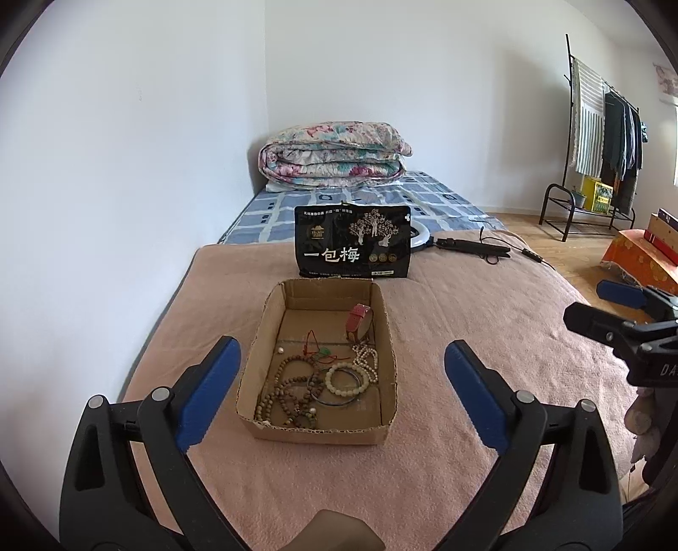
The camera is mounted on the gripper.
Question: In this image, which is closer: the folded floral quilt seen at (334, 155) or the black snack bag seen at (354, 248)?
Answer: the black snack bag

Question: closer one? the spot at (256, 117) / the spot at (431, 377)
Answer: the spot at (431, 377)

Question: Which one is farther, camera-wise: the spot at (254, 234) or the red strap watch seen at (358, 323)?
Answer: the spot at (254, 234)

Question: how far between the black snack bag seen at (354, 248) and the folded floral quilt seen at (334, 155)
(Unit: cm)
Answer: 80.9 centimeters

Question: How much is the distance from the spot at (142, 112) to the red strap watch seen at (358, 323)? (Unit: cm)
Answer: 56.8 centimeters

Question: How much more distant than the spot at (429, 414) is the spot at (310, 314)? (Unit: cm)
Answer: 16.9 centimeters

Question: For this image, determine the depth of the spot at (142, 112). (Unit: cm)
Answer: 33.6 centimeters

Question: I'd like the distance from the camera to the spot at (329, 266). (Unit: cm)
Answer: 53.9 centimeters

